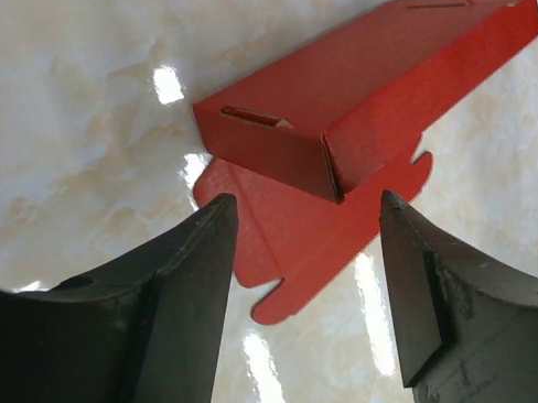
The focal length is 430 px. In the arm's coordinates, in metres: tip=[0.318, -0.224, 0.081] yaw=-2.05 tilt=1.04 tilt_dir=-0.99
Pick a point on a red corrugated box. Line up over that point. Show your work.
Red corrugated box: at (322, 117)
Where the gripper would land: (307, 203)
Error right in the image ≈ 0.000 m
Error up in the image ≈ 0.029 m
Image right, in the arm's axes = (cos(yaw), sin(yaw)) = (cos(-2.05), sin(-2.05)) = (-0.461, -0.887)
Image up, in the arm's axes = (-sin(yaw), cos(yaw)) = (0.887, -0.461)
Move = error right × image right + error up × image up = 0.000 × (-0.461, -0.887) + 0.029 × (0.887, -0.461) = (0.026, -0.013) m
New position = tip + move = (0.318, -0.224) + (0.026, -0.013) = (0.344, -0.237) m
Distance to move = √(0.026² + (-0.013)²) = 0.029 m
Lined up already (within 0.02 m)? 0.029 ≥ 0.02, so no
